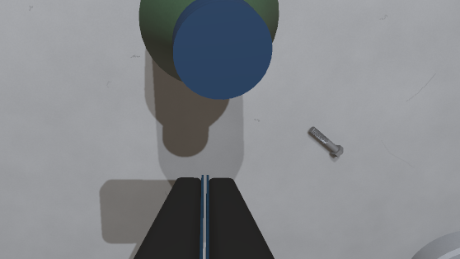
The bottle @ column 211, row 42 is how far from the camera?
A. 25.2 cm
B. 12.9 cm
B

Find the left/right offset of the bolt @ column 327, row 142 relative to the tips of the gripper.
A. 8.6 cm to the left
B. 8.6 cm to the right
B

The gripper tips — how far from the spot at pixel column 1, row 248?
A. 16.1 cm
B. 46.8 cm
C. 9.5 cm
D. 27.5 cm
D

In the approach direction, what's the distance between the fingertips and the bolt @ column 327, row 142?
A. 16.5 cm
B. 31.9 cm
A

my fingertips and the spot at pixel column 265, row 44: how far apart?
A. 4.8 cm
B. 10.4 cm
C. 22.6 cm
D. 2.2 cm
A

Are the gripper and the bottle @ column 211, row 42 aligned to within 5 cm?
A. Yes
B. No
A

Could you estimate how far the spot at pixel column 436, row 226 is from the fingertips of the gripper?
A. 56.0 cm
B. 182.4 cm
C. 101.1 cm
D. 31.0 cm
D

